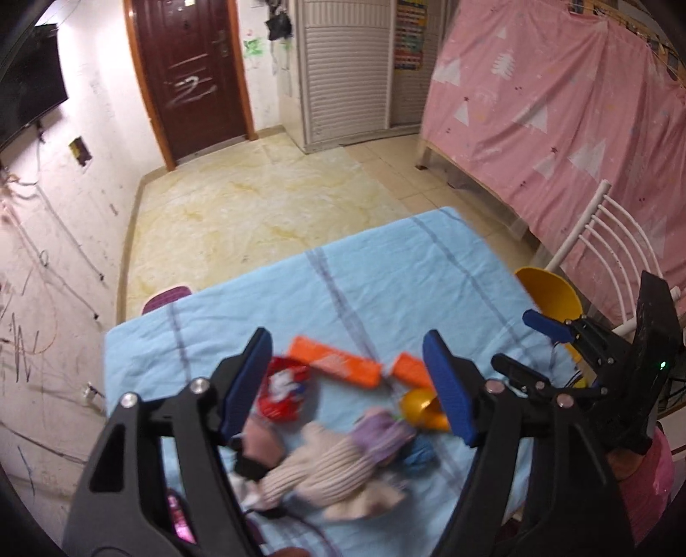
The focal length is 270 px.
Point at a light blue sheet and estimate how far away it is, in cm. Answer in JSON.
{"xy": [370, 292], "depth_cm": 31.3}
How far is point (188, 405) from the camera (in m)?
0.06
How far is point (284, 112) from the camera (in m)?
1.98
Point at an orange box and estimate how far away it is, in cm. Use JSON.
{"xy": [358, 370], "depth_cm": 23.4}
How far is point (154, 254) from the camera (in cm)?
133.6
